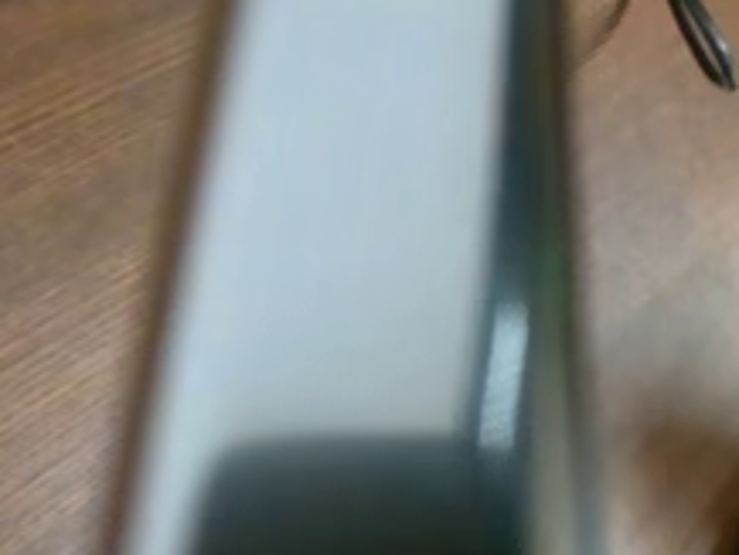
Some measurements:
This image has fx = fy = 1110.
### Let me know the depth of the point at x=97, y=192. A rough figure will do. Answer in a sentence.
The depth is 265 mm.

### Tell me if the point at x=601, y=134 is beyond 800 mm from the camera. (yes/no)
No.

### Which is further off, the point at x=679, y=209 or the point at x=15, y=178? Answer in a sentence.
The point at x=679, y=209 is further away.

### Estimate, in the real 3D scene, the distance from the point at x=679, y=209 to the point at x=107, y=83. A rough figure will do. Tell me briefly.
Approximately 249 mm.

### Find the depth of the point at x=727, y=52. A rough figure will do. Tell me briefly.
Roughly 449 mm.

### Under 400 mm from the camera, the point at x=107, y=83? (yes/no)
Yes.

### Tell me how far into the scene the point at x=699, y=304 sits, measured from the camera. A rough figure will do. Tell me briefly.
Around 443 mm.

